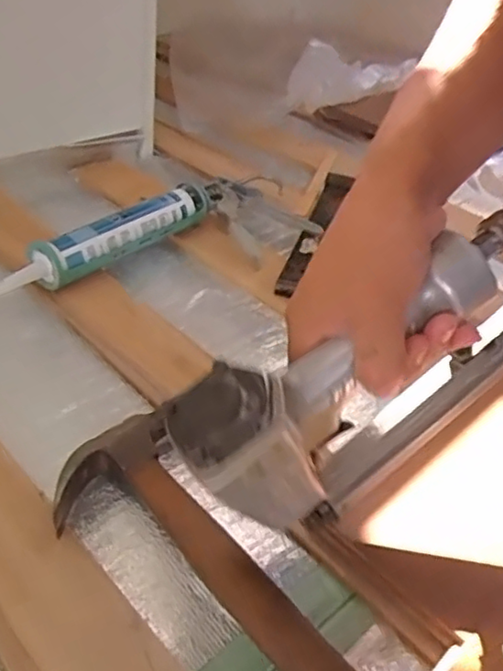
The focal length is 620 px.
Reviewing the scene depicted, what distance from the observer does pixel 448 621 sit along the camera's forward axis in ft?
1.313

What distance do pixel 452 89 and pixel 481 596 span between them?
314mm

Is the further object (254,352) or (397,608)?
(254,352)

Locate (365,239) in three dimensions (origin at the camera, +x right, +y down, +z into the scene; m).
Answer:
(0.060, -0.051, 0.330)

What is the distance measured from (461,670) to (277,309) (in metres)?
0.400

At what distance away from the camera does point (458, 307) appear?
1.143 ft

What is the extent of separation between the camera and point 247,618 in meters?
0.375

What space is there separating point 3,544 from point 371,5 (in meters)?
1.439

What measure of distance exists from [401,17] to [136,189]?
3.228ft

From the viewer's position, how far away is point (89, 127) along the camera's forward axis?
3.415ft

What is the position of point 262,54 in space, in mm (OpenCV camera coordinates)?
(22, -582, 1290)

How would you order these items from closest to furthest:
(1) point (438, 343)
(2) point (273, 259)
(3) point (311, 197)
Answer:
(1) point (438, 343)
(2) point (273, 259)
(3) point (311, 197)

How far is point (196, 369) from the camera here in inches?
23.57

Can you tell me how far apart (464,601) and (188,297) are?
16.58 inches

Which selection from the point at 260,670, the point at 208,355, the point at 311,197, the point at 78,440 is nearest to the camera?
the point at 260,670

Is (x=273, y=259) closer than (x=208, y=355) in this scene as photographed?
No

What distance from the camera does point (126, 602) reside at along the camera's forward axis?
40.6 centimetres

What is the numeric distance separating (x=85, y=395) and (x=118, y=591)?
19.5cm

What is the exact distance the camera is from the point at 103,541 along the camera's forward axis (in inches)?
17.24

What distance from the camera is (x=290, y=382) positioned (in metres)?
0.351

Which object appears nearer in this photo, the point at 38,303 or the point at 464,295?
the point at 464,295

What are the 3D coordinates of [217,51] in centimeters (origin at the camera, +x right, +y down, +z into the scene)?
(-6.6, -55.0, 120.4)

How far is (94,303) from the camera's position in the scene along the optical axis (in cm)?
65.0
